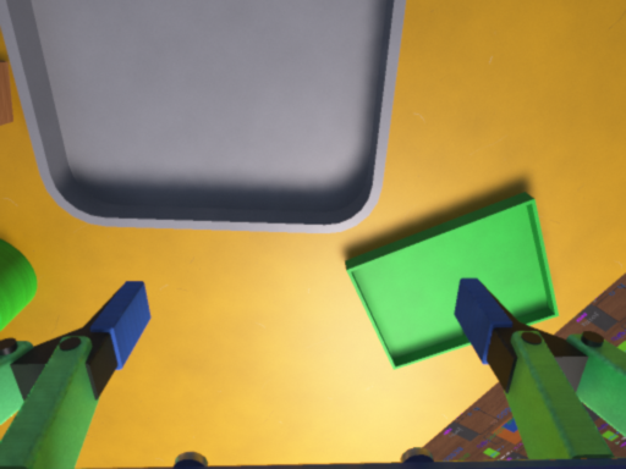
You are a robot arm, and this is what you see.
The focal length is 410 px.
Question: What is the distance between the camera and the tray at (432,270)?
Answer: The distance between the lens and the tray at (432,270) is 0.257 meters.

Question: For this image, is the spot at (422,323) less than 0.55 meters away from the camera?
Answer: yes

Question: Is the camera more than 0.4 meters away from the spot at (239,127)?
Answer: no

